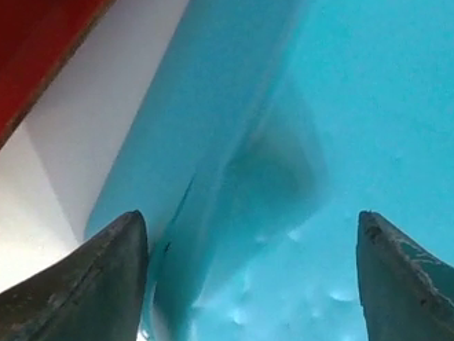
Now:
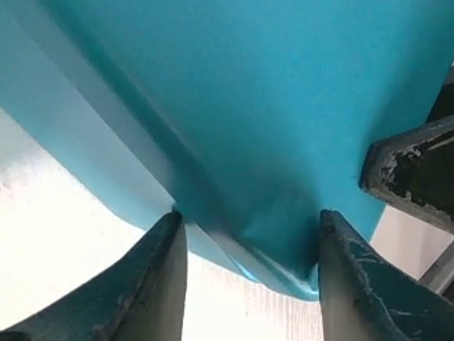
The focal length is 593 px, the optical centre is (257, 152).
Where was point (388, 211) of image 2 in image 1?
out of view
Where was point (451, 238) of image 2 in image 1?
out of view
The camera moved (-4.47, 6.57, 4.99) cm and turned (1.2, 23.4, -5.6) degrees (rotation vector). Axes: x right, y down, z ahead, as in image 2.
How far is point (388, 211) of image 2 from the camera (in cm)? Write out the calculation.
In image 1: out of view, so can't triangulate
Estimated depth ≈ 36.7 cm
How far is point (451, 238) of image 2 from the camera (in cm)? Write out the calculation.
In image 1: out of view, so can't triangulate
Estimated depth ≈ 49.3 cm
